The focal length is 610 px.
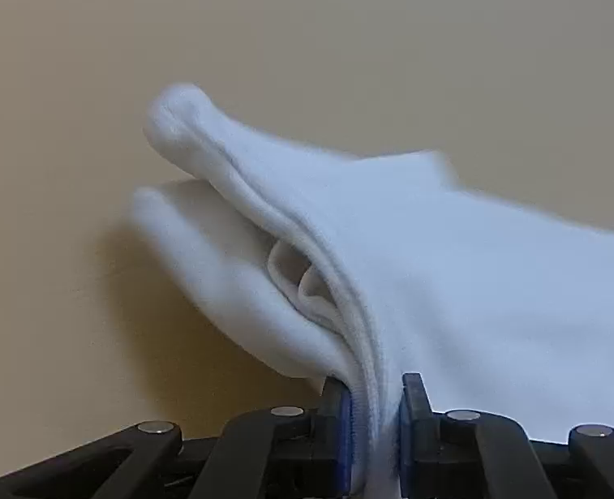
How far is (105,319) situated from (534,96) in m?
0.391

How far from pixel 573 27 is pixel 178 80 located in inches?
18.88

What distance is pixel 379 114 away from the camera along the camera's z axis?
391mm

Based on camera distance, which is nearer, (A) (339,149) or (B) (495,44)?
(A) (339,149)

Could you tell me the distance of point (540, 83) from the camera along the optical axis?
1.618 feet

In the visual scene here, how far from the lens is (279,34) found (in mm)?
416

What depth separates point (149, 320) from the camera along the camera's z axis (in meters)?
0.249

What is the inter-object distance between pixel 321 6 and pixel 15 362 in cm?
36.0

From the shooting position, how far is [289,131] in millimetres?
355

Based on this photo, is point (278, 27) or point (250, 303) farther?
point (278, 27)

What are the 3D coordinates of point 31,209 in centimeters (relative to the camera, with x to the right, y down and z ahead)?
(-13.0, -1.8, 26.6)

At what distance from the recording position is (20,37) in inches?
13.36

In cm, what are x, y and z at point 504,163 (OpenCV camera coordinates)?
(13.6, -6.0, 40.4)

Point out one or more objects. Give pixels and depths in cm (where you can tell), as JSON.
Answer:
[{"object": "white garment", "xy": [540, 299]}, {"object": "tan bed", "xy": [313, 7], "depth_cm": 45.5}]

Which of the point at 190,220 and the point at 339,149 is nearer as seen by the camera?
the point at 190,220

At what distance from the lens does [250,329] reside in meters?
0.186

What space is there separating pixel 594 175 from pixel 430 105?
14.2 cm

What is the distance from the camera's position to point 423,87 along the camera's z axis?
42.9 cm
